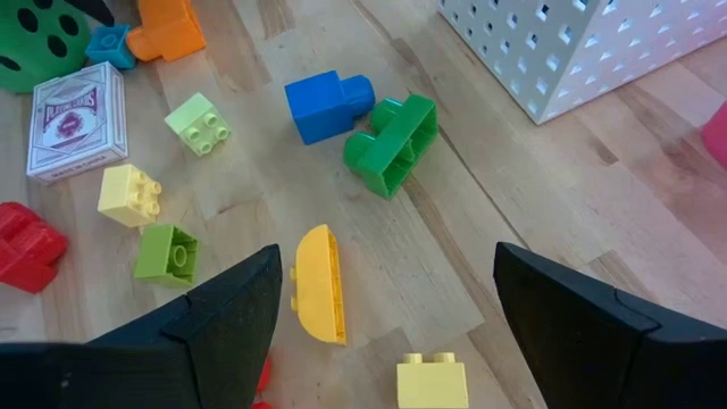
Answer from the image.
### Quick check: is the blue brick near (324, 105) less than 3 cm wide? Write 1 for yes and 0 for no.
0

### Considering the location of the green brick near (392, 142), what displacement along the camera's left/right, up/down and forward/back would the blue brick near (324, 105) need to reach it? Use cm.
right: 4.4 cm / down: 2.8 cm / back: 2.0 cm

